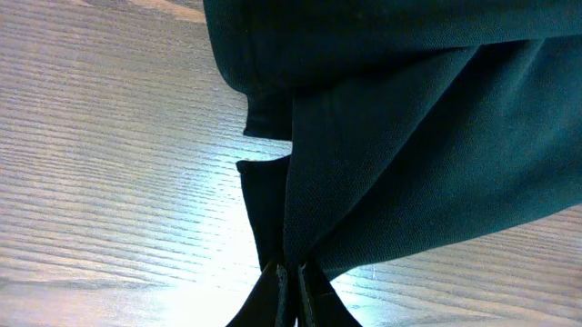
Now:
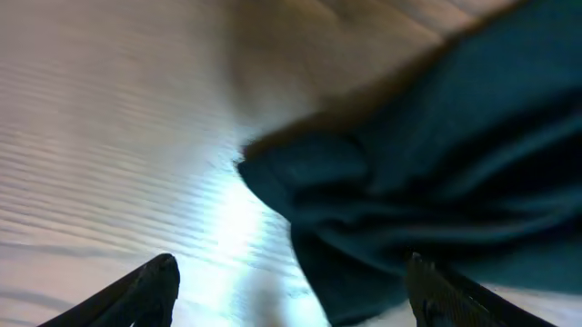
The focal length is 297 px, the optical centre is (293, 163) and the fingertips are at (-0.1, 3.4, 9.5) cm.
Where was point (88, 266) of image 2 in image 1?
[99, 297]
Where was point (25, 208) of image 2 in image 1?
[33, 245]
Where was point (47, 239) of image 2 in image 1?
[57, 274]
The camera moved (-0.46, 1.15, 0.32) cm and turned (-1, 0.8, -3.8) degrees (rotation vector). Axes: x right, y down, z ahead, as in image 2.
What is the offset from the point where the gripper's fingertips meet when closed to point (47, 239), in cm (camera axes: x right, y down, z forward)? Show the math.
Same point in image 1: (57, 274)
Lens distortion: small, but the parallax is too slight for a reliable depth
Estimated depth: about 20.7 cm
Right of the camera: about -17.4 cm
Down from the camera: about 5.4 cm
From the fingertips = (right, down, depth) - fingertips = (-17.4, 5.4, 20.7) - (-0.1, 3.4, 9.5) = (-17.3, 2.0, 11.2) cm
Would closing now pinch that exact spot? no
